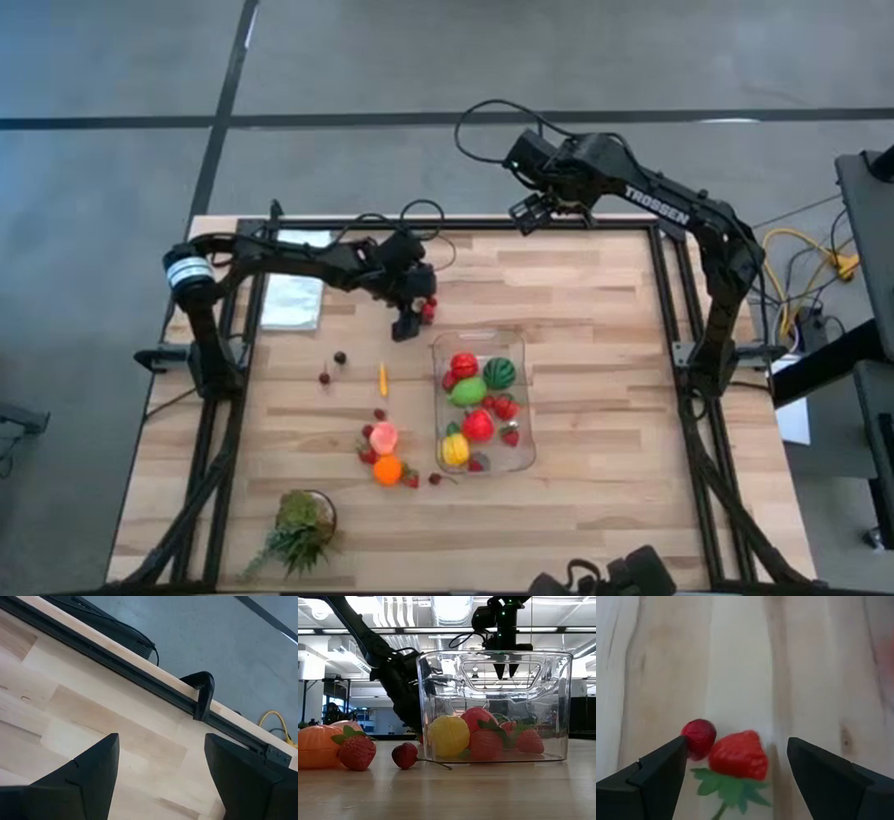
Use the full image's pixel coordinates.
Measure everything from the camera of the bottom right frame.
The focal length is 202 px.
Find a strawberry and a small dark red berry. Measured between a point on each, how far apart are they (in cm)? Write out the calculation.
Strawberry: at (738, 754), depth ≈ 9.8 cm
Small dark red berry: at (698, 738), depth ≈ 10.8 cm
Difference across the image ≈ 2.2 cm
Depth difference = 10.8 − 9.8 = 1.0 cm
Straight-line distance = √(difference across the image² + depth difference²) = √(2.2² + 1.0²) = 2.4 cm
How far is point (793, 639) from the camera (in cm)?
14.4
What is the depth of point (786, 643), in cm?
14.4
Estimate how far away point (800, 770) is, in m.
0.092
